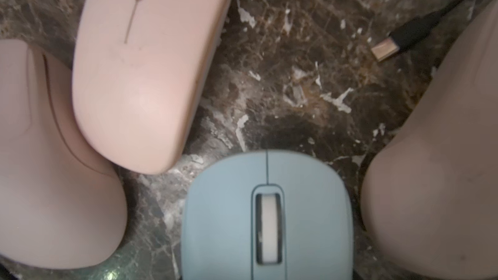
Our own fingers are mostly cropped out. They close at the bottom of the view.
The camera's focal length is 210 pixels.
In the picture from the camera on the wrist, what's the up/down difference between the blue mouse @ 266,225 and the gripper's direction line? In mm, please. No need to be exact. Count down as positive.
-41
In the picture from the camera on the wrist, what's the up/down difference between the flat pink mouse @ 150,61 and the gripper's direction line? In mm, please. No need to be exact. Use signs: + is down.
-80
In the picture from the camera on the wrist, what's the up/down difference between the loose black plug @ 388,48 and the gripper's direction line? In mm, please. No need to be exact. Positive means down.
-84
If we only count the gripper's forward direction, how far is the flat pink mouse @ 150,61 from the fingertips? In mm, please. No need to be exact.
25
What's the remaining forward stroke to the loose black plug @ 388,48? In mm, please. No need to be exact.
39
Depth reading at the blue mouse @ 266,225? In mm, please. No need to be exact.
64
